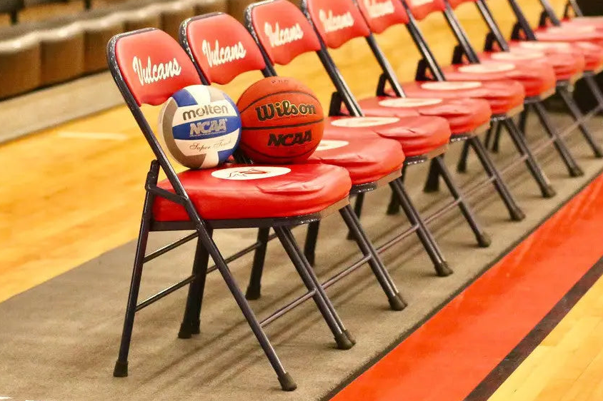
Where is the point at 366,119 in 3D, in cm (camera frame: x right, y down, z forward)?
(22, -27, 425)

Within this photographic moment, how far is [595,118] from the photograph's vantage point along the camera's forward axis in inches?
259

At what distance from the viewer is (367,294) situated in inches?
156

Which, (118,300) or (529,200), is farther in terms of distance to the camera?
(529,200)

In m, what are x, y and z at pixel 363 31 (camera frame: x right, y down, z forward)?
(0.23, -0.62, 4.60)

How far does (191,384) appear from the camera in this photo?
3.25 m

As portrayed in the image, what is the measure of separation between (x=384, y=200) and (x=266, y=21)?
52.5 inches

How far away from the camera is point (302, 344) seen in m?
3.52

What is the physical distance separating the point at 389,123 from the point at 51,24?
319 cm

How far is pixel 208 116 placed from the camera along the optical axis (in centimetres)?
341

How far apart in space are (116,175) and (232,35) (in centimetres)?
200

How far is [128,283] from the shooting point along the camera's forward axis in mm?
4125

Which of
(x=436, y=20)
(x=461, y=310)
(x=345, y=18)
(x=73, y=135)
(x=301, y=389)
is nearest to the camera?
(x=301, y=389)

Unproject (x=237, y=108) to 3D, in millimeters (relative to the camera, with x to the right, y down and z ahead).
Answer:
(-180, -261, 3555)

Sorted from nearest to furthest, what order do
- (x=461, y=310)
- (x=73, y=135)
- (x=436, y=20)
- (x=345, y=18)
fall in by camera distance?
(x=461, y=310), (x=345, y=18), (x=73, y=135), (x=436, y=20)

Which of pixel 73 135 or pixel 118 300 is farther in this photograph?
pixel 73 135

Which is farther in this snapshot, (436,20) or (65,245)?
(436,20)

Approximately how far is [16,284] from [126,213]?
0.93 metres

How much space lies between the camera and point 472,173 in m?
5.59

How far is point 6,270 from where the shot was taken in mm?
4327

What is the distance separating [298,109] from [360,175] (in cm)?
27

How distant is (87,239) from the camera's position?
15.4 feet

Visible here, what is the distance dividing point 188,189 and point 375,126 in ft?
3.37
